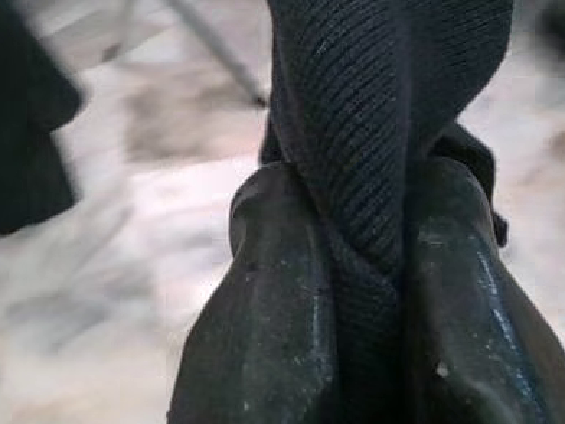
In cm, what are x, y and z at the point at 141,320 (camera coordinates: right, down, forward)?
(-22.3, 17.3, 94.6)

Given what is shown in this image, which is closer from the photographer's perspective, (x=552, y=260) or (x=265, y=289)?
(x=265, y=289)

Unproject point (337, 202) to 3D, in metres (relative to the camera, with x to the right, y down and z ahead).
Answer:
(0.006, -0.001, 0.067)

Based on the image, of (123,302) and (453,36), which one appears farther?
(123,302)

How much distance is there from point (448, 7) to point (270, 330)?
50 millimetres

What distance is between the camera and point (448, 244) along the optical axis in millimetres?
64

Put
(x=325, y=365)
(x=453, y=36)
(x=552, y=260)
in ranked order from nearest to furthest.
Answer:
(x=325, y=365)
(x=453, y=36)
(x=552, y=260)

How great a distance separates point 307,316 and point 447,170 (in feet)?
0.10

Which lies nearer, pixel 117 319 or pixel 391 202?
pixel 391 202

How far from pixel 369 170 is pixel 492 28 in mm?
33

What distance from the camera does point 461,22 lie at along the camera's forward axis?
0.08 m

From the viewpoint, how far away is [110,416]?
87.2cm

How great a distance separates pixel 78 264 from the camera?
3.387 ft

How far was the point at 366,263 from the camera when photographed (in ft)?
0.22

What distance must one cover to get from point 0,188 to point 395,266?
3.196 feet

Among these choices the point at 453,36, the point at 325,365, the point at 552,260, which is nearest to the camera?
the point at 325,365

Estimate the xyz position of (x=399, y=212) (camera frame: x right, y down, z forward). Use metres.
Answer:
(0.014, 0.000, 0.068)

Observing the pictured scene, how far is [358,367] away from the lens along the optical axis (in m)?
0.07

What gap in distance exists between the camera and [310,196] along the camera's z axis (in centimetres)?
7.0

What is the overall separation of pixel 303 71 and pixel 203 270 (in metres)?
0.93

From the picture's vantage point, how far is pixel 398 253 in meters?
0.07

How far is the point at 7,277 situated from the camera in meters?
1.04

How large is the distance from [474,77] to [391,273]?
0.04 m
